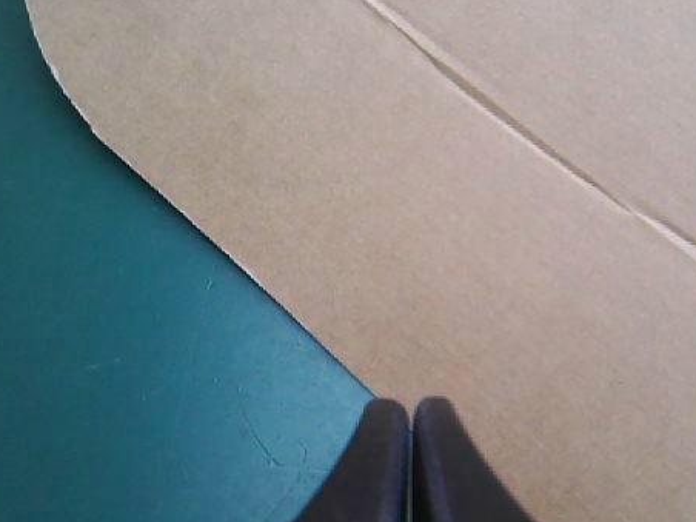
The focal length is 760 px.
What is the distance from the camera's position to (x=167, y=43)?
0.998 ft

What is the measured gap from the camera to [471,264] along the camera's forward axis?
10.43 inches

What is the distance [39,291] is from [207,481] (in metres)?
0.091

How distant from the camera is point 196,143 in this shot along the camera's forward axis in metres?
0.288

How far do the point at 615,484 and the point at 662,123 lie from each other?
0.132 metres

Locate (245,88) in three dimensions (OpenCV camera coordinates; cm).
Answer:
(-3.9, -6.6, 29.5)

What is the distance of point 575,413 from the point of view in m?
0.246

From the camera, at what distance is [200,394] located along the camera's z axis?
257 mm

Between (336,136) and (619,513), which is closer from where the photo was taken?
(619,513)

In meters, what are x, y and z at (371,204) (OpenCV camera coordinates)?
(0.009, -0.021, 0.275)

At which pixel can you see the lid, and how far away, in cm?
[521, 197], 27.2 cm

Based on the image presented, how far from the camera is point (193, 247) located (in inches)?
10.82

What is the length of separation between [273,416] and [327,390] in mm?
19

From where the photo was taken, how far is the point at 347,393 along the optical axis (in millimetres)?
253

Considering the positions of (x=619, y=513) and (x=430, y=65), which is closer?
(x=619, y=513)

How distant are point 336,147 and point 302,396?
93 mm

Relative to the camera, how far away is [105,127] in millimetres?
294
